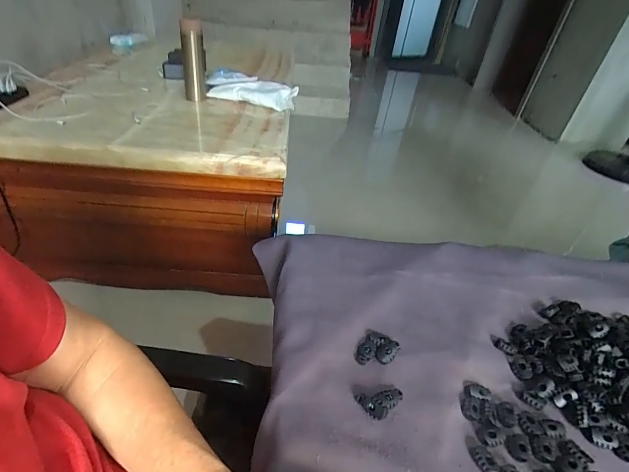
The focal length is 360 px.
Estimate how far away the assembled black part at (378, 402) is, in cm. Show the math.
Opposite edges: (355, 401), (402, 393)
Real size ≈ 4.5 cm
Apparent size = √((402 - 355)² + (401 - 393)²) = 48 px
Depth = focal length × real size / apparent size = 360 × 4.5 / 48 = 33.8 cm
